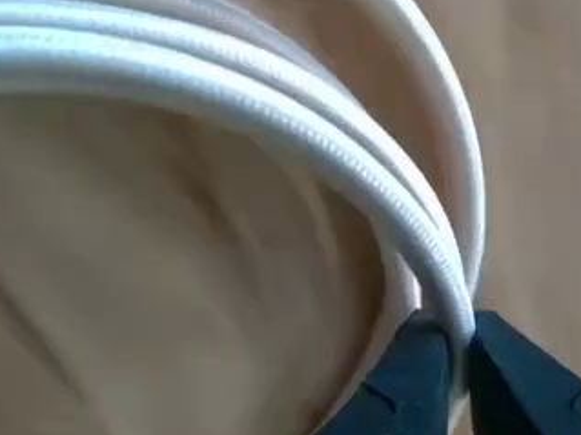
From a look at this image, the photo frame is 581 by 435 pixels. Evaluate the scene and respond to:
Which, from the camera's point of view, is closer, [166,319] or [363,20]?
[363,20]

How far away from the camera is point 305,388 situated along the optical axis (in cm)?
15.3

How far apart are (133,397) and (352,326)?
0.053 m

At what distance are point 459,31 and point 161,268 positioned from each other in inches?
3.18

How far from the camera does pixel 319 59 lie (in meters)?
0.117

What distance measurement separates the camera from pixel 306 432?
6.25 inches

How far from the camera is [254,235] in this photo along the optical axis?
0.432 ft

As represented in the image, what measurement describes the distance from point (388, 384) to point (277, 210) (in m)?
0.063

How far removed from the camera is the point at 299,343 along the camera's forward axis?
14.7 cm

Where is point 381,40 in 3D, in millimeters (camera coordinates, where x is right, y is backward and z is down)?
(18, -117, -35)

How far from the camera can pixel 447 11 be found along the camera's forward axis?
12.2cm

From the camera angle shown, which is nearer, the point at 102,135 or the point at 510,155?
the point at 102,135

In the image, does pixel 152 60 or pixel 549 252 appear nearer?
pixel 152 60

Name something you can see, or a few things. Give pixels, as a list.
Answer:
- coiled white cable (175, 68)

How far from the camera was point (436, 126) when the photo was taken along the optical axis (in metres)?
0.124

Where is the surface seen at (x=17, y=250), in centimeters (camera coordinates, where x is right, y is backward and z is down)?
(-5.0, -12.1, 0.6)

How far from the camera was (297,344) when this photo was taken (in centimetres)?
14.7

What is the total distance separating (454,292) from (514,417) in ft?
0.092
